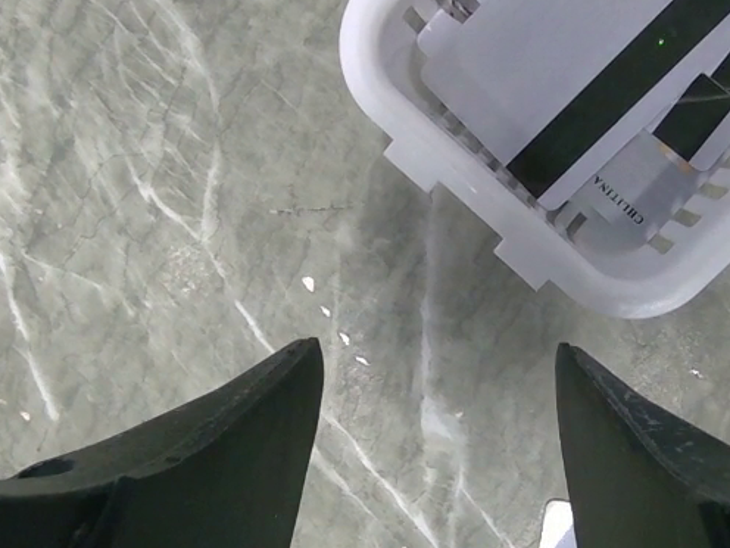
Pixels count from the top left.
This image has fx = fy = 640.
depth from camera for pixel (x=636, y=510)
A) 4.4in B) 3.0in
B)
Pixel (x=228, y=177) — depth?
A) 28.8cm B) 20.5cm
B)
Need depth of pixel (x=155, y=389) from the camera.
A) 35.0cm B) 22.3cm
B)
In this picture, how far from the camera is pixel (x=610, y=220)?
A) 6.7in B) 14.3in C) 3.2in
A)
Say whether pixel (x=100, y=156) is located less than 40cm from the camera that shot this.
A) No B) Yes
B)
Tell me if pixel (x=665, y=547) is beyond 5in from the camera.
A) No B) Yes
A)
